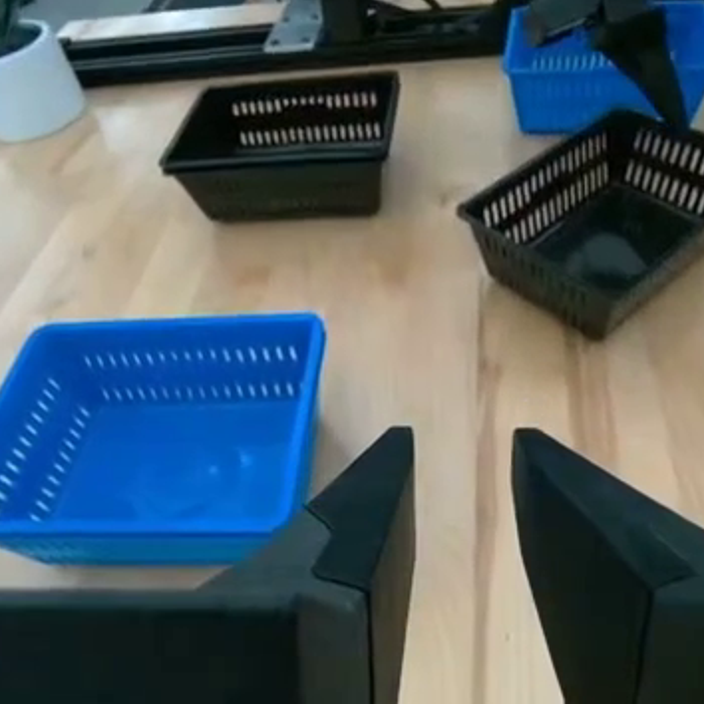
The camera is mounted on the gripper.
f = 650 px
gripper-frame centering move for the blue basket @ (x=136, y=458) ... left by 0.154 meters; down by 0.114 meters
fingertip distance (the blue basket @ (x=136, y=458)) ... 0.280 meters
